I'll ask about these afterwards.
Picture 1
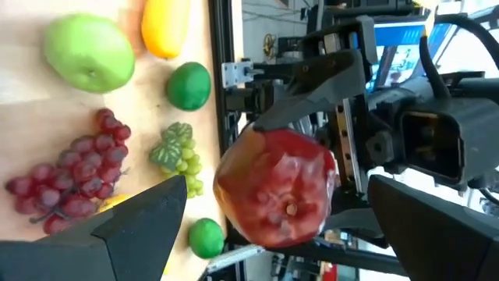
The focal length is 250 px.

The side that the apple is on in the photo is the left.
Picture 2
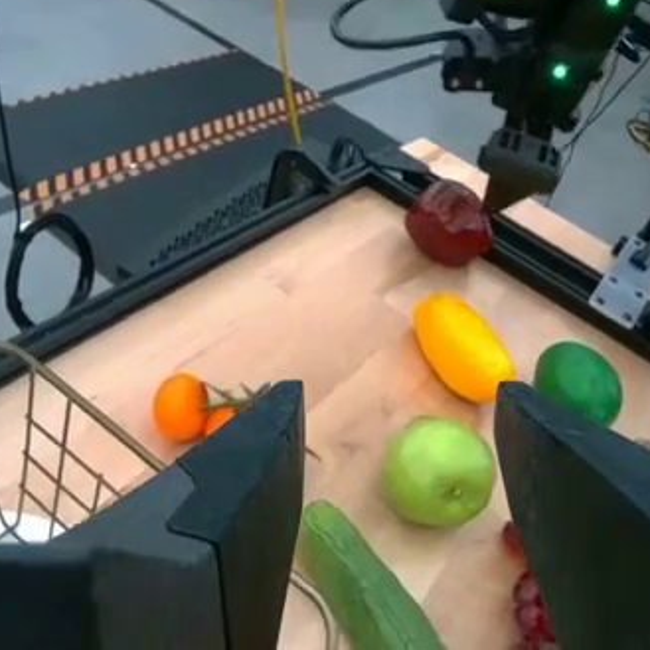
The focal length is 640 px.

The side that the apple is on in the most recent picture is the right.
